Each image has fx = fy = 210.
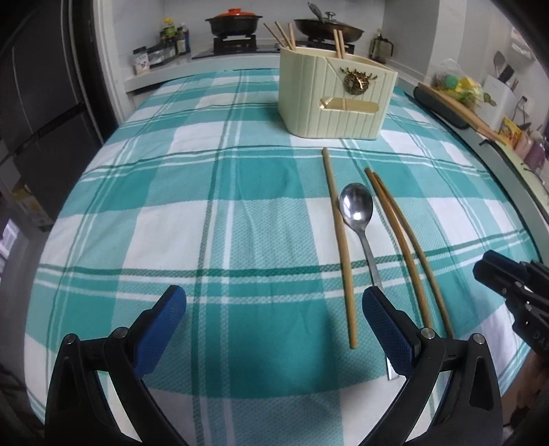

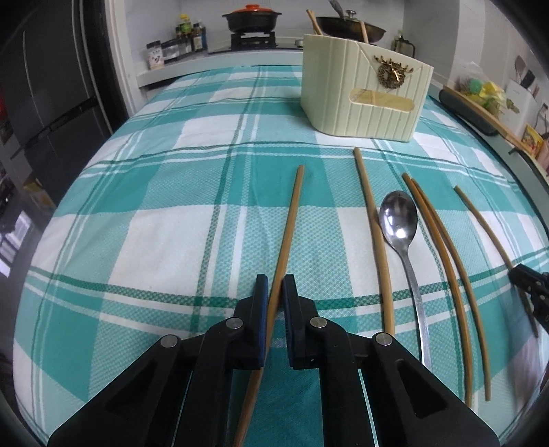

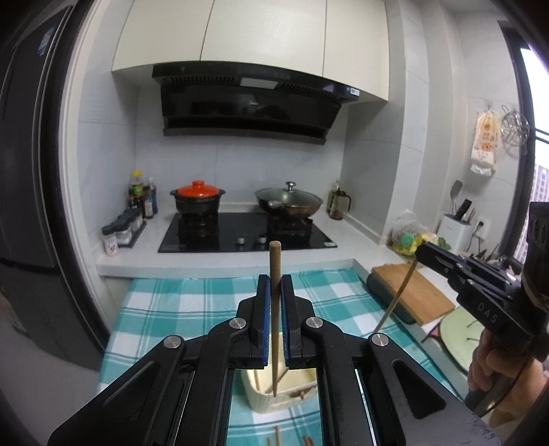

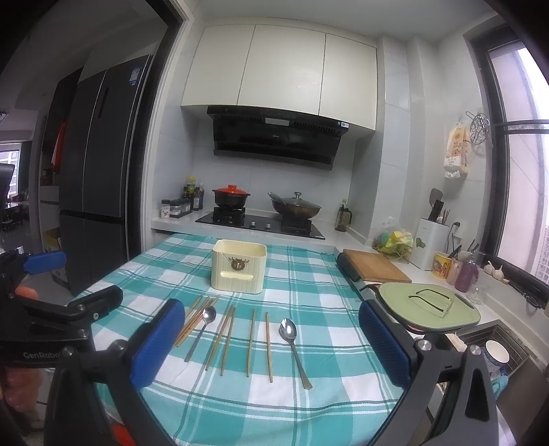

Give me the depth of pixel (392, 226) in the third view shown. 940 mm
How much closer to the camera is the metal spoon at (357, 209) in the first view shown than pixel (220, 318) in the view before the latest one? 366 mm
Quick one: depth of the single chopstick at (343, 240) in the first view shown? 179 mm
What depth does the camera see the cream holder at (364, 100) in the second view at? 197 mm
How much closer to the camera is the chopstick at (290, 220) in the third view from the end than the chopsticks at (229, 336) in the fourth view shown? 272 mm
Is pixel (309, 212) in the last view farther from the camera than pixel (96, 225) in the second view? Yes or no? Yes
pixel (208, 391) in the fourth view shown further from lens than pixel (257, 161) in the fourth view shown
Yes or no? No
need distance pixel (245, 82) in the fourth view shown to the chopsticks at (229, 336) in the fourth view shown 1321 mm
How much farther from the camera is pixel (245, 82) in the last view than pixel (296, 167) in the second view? 843 mm
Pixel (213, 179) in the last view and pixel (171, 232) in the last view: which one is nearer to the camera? Pixel (171, 232) in the last view
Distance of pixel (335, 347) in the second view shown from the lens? 60 mm
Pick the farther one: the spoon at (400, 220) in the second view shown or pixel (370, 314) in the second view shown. The spoon at (400, 220) in the second view shown
